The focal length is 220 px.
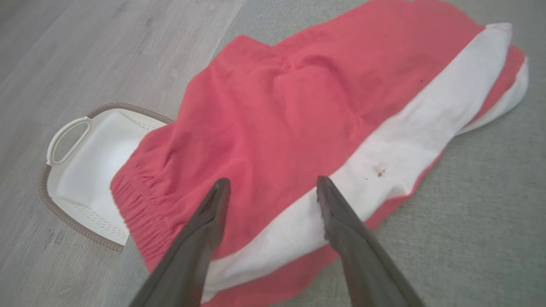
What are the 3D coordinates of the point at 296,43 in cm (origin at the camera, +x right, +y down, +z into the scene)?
(1.7, -8.2, 16.7)

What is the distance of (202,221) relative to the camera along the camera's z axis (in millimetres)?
78

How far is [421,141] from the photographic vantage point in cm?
13.4

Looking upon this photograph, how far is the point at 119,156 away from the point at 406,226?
49.1cm

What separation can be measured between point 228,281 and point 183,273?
39 mm

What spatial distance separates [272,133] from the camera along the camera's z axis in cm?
12.1

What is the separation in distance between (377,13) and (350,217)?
0.522 feet

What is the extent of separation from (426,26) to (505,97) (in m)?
0.072

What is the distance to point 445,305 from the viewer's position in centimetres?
10.9

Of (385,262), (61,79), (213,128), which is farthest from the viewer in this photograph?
(61,79)

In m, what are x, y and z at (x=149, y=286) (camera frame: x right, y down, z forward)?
(-0.034, 0.036, 0.057)

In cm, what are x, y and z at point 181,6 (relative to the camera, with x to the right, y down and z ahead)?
(-34.1, -54.5, 82.6)

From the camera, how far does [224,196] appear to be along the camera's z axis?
92mm

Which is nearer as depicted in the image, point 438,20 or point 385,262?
point 385,262

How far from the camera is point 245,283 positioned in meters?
0.097

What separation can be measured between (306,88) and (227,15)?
811mm

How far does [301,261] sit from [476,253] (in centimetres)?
10.2

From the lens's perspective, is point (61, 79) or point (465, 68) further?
point (61, 79)

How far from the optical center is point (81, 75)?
2.359 feet

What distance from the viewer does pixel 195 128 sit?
0.122m

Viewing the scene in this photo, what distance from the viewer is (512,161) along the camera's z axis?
0.442 ft

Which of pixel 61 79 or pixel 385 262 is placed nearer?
pixel 385 262

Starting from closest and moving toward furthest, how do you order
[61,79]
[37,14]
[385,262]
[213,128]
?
[385,262] → [213,128] → [61,79] → [37,14]
